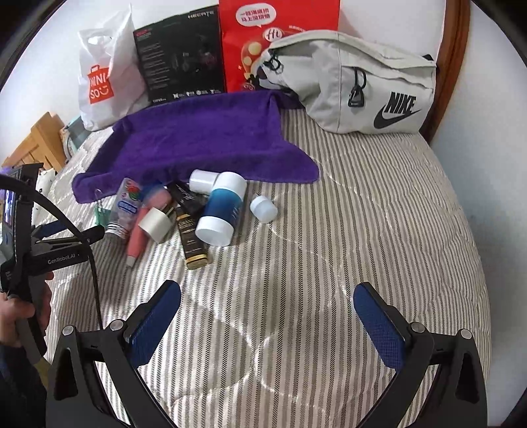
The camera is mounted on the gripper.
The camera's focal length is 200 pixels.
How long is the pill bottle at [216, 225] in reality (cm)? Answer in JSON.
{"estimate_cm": 8.1}
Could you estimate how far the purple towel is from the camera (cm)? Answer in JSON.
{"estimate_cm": 30.7}
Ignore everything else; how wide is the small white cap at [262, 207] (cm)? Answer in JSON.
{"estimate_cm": 3.0}
